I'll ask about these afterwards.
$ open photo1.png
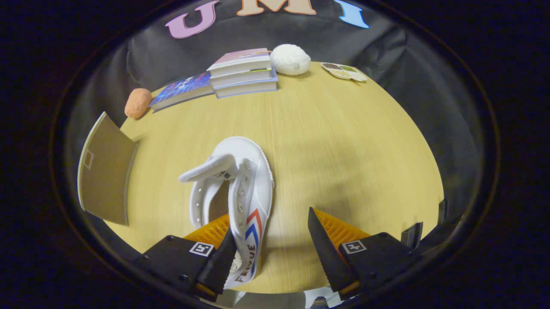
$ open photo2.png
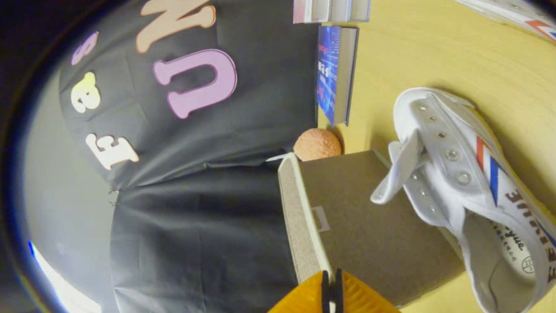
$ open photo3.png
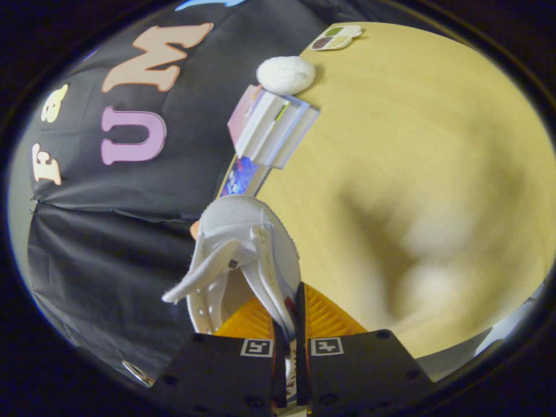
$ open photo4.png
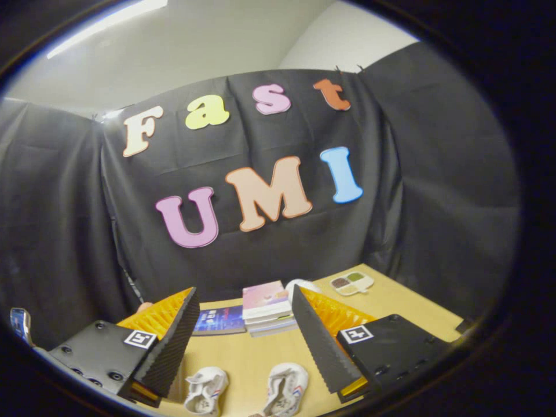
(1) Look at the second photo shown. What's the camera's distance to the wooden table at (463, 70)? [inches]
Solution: 4.9 inches.
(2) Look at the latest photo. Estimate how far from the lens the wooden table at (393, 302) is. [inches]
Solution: Its depth is about 19.3 inches.
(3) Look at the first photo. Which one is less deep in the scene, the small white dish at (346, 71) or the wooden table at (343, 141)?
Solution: I'd say the wooden table.
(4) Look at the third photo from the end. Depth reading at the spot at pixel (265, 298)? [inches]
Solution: Somewhere near 22.4 inches.
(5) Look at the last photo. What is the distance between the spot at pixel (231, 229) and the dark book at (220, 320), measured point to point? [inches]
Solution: approx 18.8 inches
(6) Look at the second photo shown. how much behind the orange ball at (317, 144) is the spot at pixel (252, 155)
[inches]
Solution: 19.0 inches more distance.
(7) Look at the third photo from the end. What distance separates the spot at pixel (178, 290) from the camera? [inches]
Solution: That's 25.1 inches.
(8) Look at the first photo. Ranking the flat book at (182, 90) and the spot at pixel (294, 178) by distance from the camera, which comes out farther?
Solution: The flat book at (182, 90) is the more distant one.
